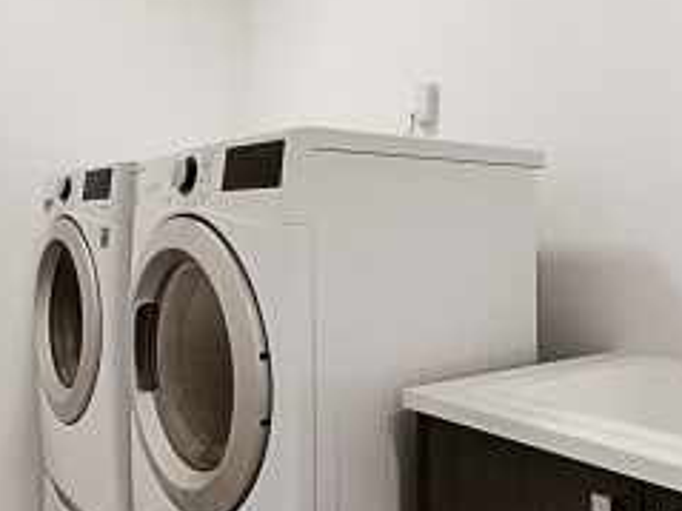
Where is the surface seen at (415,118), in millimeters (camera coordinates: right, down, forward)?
(225, -425, 2077)

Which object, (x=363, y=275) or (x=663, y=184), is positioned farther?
(x=663, y=184)

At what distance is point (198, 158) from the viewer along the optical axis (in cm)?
138

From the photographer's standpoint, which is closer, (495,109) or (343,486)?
(343,486)

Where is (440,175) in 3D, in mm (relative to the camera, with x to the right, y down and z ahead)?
(194, -162, 1340)

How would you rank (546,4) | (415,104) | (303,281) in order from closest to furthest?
(303,281)
(546,4)
(415,104)

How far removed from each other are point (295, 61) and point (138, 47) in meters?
0.60

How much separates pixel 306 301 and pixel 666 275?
0.87 m

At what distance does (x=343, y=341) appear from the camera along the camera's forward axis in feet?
3.96

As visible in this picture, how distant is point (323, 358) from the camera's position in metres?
1.18

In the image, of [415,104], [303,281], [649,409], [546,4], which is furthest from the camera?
[415,104]

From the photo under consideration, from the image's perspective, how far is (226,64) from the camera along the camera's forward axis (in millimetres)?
2874

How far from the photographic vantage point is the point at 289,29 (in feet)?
8.75

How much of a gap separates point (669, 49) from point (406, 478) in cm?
108

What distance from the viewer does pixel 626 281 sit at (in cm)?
163

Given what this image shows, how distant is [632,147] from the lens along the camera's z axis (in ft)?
5.24

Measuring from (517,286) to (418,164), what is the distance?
1.24 ft

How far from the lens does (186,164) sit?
1406 millimetres

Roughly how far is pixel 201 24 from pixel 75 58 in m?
0.56

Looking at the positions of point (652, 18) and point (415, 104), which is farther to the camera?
point (415, 104)

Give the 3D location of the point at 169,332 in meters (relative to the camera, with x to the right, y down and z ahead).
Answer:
(-0.39, 0.16, 1.59)

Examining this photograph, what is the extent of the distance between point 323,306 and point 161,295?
1.84ft

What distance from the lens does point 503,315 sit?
146 centimetres
